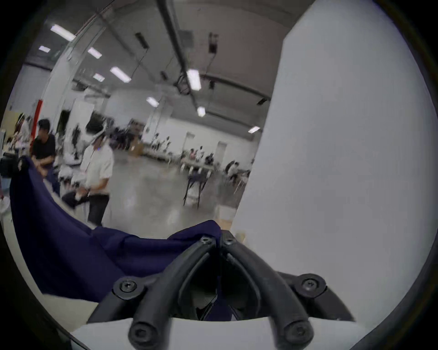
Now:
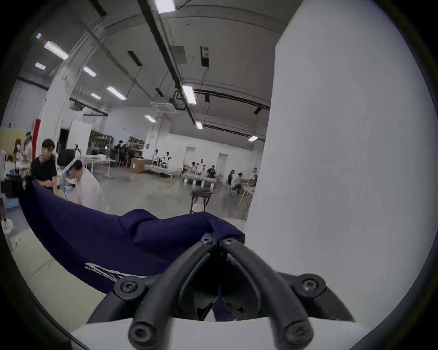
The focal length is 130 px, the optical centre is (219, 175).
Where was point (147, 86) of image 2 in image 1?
[152, 69]
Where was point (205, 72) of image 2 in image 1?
[212, 59]
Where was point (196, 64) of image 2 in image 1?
[204, 50]
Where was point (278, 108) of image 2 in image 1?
[280, 97]
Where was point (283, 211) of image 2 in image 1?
[276, 194]
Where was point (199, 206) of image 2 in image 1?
[194, 191]
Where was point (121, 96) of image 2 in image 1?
[125, 78]
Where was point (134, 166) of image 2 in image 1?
[132, 149]
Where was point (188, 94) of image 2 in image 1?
[192, 79]
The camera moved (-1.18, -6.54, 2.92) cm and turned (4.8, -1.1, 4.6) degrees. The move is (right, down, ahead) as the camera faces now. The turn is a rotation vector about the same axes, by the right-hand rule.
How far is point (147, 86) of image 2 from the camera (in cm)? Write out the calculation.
Match in image 1: (152, 69)
Lens distortion: too large to triangulate
Depth ≈ 561.9 cm
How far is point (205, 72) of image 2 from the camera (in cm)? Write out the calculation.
Match in image 1: (212, 59)
Lens distortion: too large to triangulate
Depth ≈ 445.1 cm
